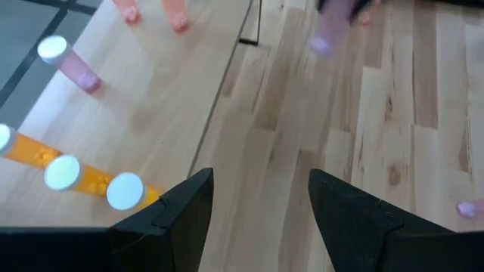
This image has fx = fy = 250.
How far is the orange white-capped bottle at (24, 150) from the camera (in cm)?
20.4
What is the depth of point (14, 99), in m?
1.397
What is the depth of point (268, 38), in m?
0.488
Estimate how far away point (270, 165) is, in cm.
39.5
